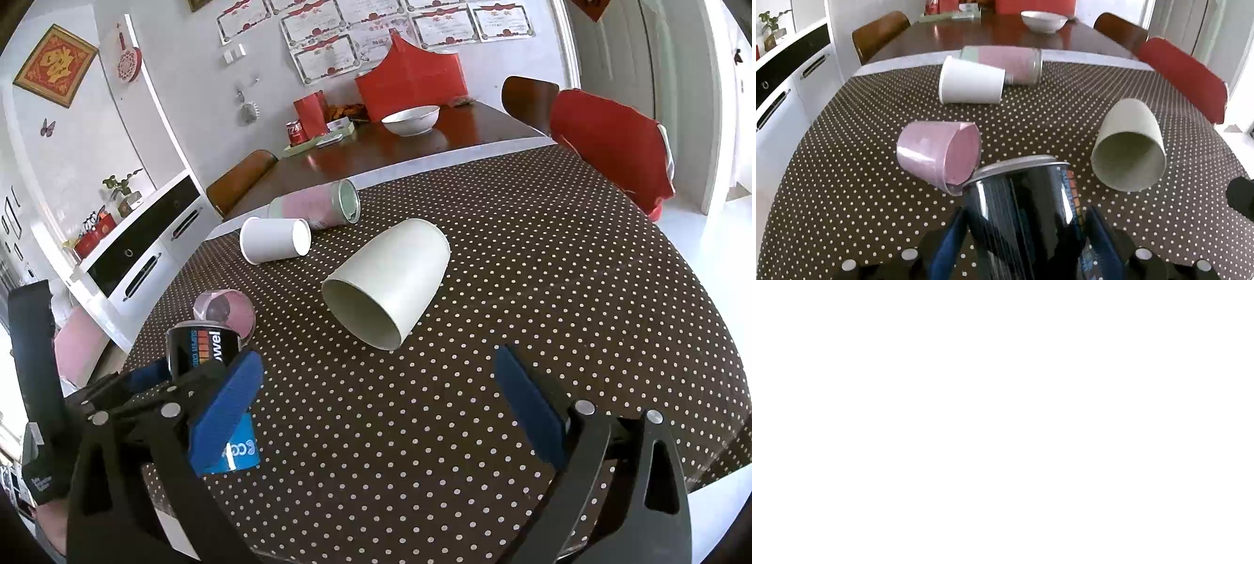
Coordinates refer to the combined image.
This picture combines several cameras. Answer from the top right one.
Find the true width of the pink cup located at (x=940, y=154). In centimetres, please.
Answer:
6.0 centimetres
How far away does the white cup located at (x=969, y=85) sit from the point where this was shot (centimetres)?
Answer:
28.9 centimetres
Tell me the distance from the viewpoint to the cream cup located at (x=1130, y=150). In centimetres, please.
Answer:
24.3 centimetres
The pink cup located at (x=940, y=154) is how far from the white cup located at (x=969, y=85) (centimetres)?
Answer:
14.9 centimetres
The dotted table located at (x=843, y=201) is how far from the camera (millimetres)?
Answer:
184 millimetres
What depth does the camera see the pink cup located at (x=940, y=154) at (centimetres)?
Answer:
17.4 centimetres
